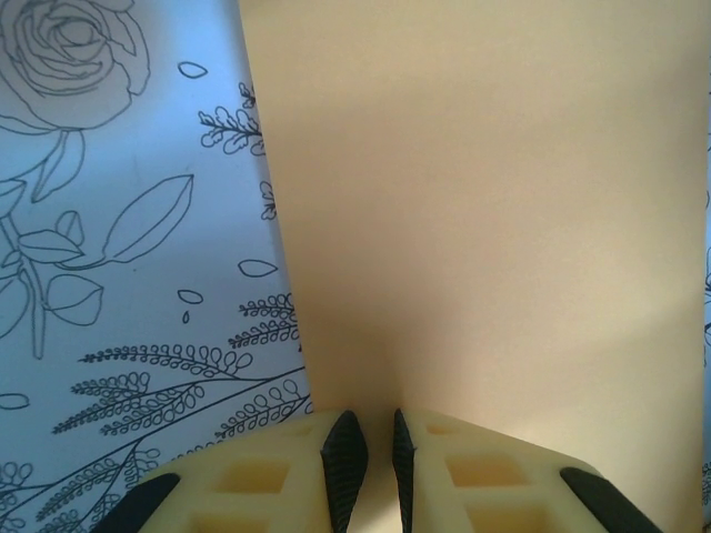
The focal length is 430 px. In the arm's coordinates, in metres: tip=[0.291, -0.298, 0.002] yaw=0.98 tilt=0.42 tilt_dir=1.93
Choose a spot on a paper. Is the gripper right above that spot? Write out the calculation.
Paper: pixel (149, 343)
Spot straight below the gripper: (367, 425)
Offset right in the picture ≈ -0.041 m
Offset up in the picture ≈ 0.023 m
Picture right, in the arm's axes = (cos(yaw), sin(yaw)) = (cos(0.98), sin(0.98)) = (0.557, 0.830)
Picture up, in the arm's axes = (-sin(yaw), cos(yaw)) = (-0.830, 0.557)
Move = offset right * picture right + offset up * picture up = -0.041 * (0.557, 0.830) + 0.023 * (-0.830, 0.557) = (-0.042, -0.021) m
Goal = tip + move = (0.291, -0.298) + (-0.042, -0.021) = (0.249, -0.319) m
Length of the move = sqrt((-0.042)^2 + (-0.021)^2) = 0.047 m
Lined up (within 0.02 m)? 0.047 >= 0.02, so no
